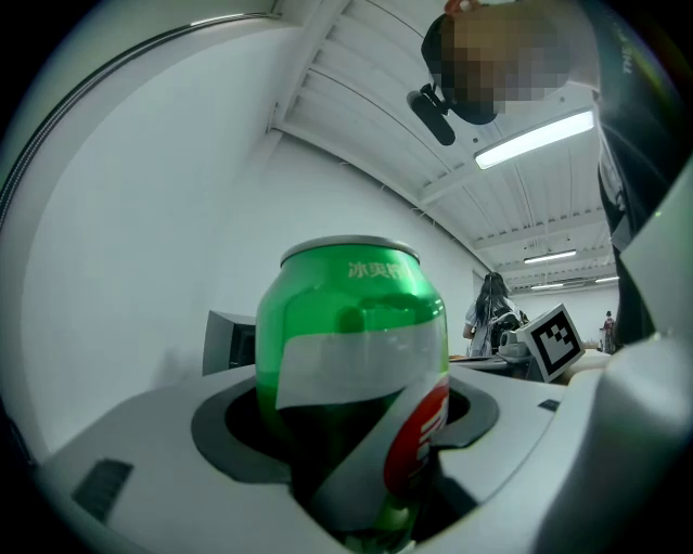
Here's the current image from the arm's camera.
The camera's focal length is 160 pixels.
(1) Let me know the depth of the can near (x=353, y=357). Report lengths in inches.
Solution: 2.6 inches
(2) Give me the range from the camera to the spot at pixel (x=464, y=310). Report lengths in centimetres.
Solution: 257.7 centimetres
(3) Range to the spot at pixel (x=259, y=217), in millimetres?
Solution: 1165 millimetres
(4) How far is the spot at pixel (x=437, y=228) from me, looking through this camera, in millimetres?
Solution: 2390 millimetres
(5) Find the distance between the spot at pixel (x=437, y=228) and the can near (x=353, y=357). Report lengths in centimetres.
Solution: 287.1 centimetres
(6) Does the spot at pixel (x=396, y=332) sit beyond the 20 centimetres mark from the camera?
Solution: nope
